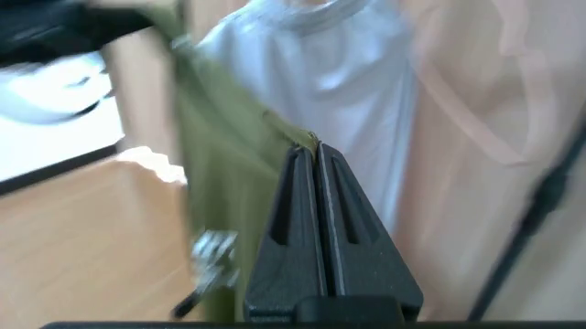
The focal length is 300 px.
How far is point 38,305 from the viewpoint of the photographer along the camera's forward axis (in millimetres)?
1002

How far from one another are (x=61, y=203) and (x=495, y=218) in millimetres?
1793

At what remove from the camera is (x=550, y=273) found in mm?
653

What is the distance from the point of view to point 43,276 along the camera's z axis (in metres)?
1.10

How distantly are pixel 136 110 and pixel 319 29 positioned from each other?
1.21 meters

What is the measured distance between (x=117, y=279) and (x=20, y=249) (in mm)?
491

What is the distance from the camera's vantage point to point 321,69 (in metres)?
0.47

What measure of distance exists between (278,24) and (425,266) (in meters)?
0.77

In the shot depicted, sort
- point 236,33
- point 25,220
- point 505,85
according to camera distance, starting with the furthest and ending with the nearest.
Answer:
point 25,220 > point 505,85 > point 236,33

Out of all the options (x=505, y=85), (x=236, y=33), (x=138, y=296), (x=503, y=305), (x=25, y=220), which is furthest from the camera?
(x=25, y=220)

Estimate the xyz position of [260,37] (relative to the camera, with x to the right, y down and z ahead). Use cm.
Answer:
(-4.7, -17.9, 40.9)

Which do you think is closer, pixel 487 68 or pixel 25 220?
pixel 487 68

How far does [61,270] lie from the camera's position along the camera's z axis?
1.12m

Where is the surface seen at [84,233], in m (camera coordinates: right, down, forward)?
(-0.923, 0.298, 1.284)

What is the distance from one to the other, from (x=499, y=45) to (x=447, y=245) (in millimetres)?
495

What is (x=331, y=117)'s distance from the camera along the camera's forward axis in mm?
532

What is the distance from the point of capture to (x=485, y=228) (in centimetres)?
70.0

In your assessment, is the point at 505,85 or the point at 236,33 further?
the point at 505,85

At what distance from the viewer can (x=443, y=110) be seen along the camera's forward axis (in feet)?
2.13

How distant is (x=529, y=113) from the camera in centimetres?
56.0

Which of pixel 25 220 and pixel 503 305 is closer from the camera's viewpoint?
pixel 503 305

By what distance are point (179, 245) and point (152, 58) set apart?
0.76 m

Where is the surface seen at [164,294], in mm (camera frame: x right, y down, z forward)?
(-464, 461, 1048)
